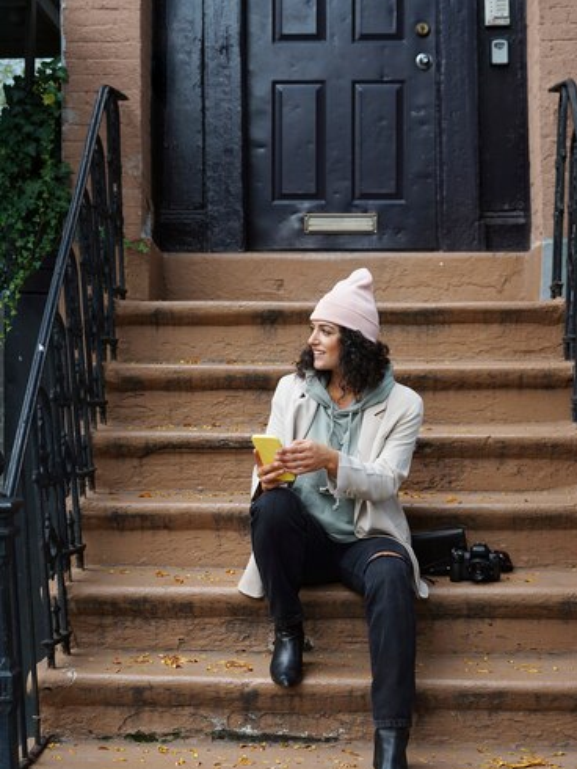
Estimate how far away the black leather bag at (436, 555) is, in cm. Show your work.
Opposite edges: (412, 547), (467, 547)
Real size ≈ 19.5 cm
Apparent size = 467 − 412 = 55 px
Focal length ≈ 1300 px
Distance from the camera = focal length × real size / apparent size = 1300 × 19.5 / 55 = 460.9 cm
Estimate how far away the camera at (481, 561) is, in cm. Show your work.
Opposite edges: (449, 565), (513, 565)
Real size ≈ 22.6 cm
Apparent size = 513 − 449 = 64 px
Distance from the camera = focal length × real size / apparent size = 1300 × 22.6 / 64 = 459.1 cm
